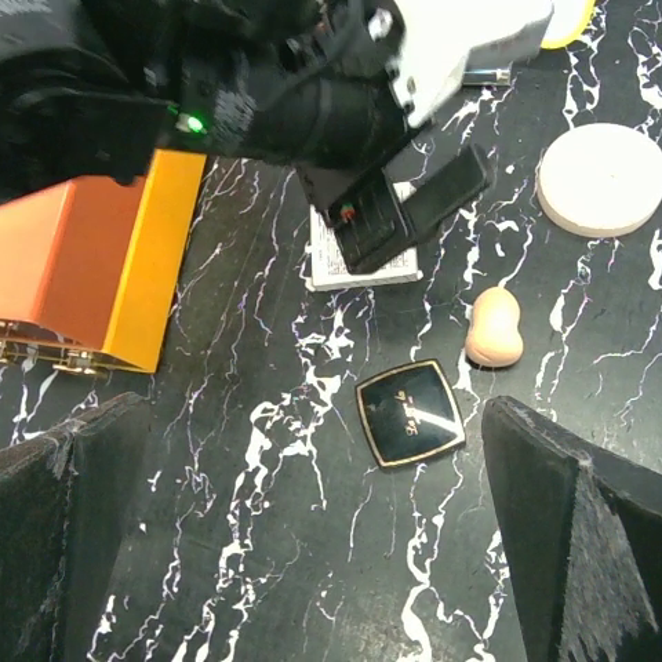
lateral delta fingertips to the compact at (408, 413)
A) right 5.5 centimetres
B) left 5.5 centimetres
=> A) right 5.5 centimetres
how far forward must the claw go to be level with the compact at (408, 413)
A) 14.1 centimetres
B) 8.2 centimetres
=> A) 14.1 centimetres
